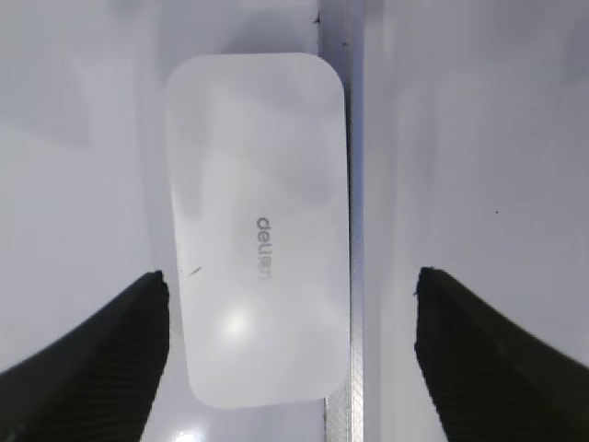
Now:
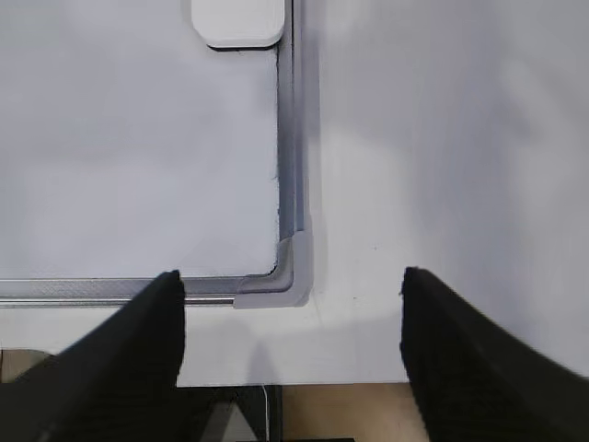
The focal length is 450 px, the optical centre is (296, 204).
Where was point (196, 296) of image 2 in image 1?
out of view
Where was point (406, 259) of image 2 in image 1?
out of view
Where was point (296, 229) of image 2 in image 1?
out of view
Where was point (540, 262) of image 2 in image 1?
out of view
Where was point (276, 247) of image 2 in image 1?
out of view
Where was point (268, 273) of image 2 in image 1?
out of view
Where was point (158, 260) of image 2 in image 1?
out of view
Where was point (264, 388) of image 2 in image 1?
out of view
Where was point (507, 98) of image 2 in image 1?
out of view
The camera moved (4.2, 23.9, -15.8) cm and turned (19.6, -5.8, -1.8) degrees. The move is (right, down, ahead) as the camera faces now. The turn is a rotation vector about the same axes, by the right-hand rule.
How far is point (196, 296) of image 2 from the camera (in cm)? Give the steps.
Match in image 1: out of view, so can't triangulate
Estimated depth ≈ 28.8 cm
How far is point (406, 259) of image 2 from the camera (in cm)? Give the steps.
Match in image 1: out of view, so can't triangulate
Estimated depth ≈ 30.9 cm
